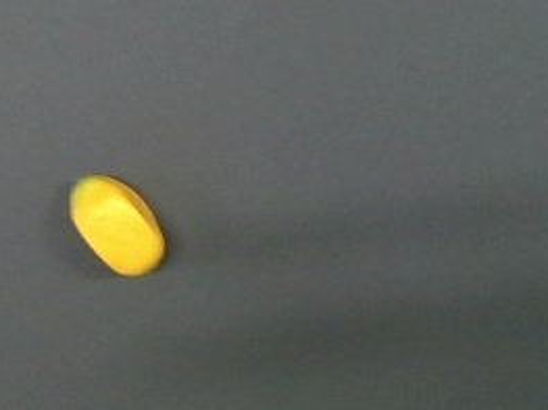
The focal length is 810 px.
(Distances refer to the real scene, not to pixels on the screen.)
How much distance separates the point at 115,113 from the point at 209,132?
0.069 meters

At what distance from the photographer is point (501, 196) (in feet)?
2.123

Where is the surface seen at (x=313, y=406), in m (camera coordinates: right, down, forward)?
(0.033, 0.169, 0.672)

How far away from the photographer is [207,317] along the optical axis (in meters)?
0.635

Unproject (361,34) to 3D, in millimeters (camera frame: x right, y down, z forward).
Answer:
(59, -118, 595)

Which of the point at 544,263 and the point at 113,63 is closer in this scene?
the point at 113,63

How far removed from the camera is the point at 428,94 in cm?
61.6

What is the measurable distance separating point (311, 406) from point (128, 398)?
153 millimetres

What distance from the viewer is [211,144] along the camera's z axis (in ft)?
1.964

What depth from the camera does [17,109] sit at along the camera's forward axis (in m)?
0.567

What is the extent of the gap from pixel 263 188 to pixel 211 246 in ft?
0.195

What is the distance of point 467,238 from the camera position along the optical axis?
0.652m

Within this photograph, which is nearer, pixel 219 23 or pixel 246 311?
pixel 219 23

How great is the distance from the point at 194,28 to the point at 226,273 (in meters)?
0.185

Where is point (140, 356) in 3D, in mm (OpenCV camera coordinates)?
(-107, 122, 635)

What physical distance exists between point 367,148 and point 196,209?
0.134 meters

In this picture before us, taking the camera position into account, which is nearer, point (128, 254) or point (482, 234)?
point (128, 254)

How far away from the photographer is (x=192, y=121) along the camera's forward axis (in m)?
0.591

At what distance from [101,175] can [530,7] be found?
32.4 cm

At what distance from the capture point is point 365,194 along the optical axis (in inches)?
24.74

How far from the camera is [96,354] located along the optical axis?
628 millimetres
